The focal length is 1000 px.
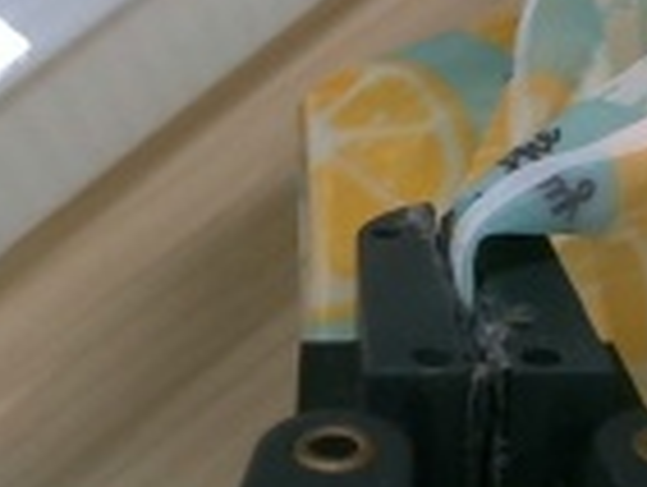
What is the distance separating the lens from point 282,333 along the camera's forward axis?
218 mm

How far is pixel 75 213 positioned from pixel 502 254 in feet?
0.550

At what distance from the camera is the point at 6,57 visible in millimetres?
242

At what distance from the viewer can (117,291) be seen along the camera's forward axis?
23.1 cm

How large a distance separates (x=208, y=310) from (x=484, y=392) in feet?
0.486

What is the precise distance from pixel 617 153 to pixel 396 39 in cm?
16.2

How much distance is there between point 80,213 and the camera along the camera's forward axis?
24.5 cm

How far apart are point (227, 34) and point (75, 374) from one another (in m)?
0.083

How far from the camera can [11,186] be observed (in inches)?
7.02

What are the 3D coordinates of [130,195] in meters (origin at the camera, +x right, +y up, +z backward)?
(-0.047, 0.012, -0.245)

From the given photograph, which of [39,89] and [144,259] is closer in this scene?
[39,89]

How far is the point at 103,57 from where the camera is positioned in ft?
0.581

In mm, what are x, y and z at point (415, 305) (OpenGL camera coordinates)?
(8, -6, -90)

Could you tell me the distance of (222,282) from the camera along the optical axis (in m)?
0.227

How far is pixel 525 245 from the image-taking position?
0.100m

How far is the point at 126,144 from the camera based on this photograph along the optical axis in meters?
0.194

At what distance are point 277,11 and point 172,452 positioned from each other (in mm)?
94

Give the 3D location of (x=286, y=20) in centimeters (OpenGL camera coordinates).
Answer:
(-0.7, 4.6, -20.5)

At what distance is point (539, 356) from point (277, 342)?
5.44 inches
